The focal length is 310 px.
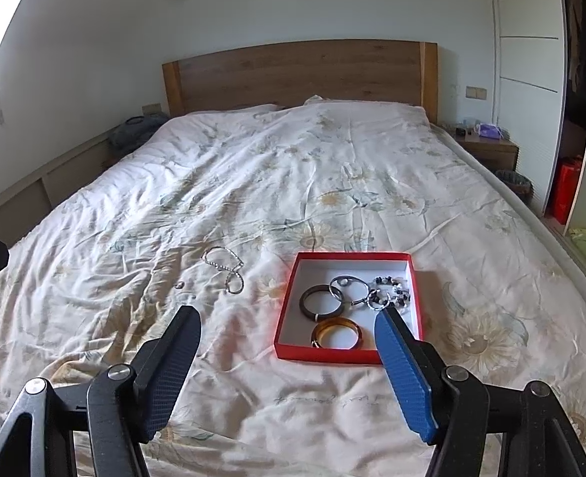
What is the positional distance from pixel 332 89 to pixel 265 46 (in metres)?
0.519

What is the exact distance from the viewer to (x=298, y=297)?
51.5 cm

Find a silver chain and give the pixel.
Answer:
(227,269)

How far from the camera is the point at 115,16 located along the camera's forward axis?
5.159ft

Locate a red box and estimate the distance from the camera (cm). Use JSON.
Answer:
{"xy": [285, 313], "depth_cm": 47.6}

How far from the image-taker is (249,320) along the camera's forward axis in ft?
1.589

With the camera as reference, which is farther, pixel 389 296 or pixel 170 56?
pixel 170 56

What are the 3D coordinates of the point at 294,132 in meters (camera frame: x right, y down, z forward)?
(0.008, -0.486, 1.364)

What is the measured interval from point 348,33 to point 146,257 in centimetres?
181.4

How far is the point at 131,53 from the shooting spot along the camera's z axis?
1766 millimetres

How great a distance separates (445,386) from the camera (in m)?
0.071

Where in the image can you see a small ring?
(179, 284)

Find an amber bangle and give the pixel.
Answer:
[336,331]

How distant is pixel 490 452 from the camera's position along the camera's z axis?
0.759ft

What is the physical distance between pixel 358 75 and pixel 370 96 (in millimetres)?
158

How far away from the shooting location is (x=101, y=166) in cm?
184.5

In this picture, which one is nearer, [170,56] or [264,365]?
[264,365]

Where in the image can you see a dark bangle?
(318, 300)

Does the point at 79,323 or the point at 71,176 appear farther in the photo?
the point at 71,176

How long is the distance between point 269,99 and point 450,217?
157.6cm

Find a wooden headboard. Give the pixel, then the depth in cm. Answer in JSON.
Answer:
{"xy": [301, 75], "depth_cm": 177.8}

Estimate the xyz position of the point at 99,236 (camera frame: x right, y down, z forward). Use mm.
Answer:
(-534, -3, 735)

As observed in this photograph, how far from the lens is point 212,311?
1.664 ft
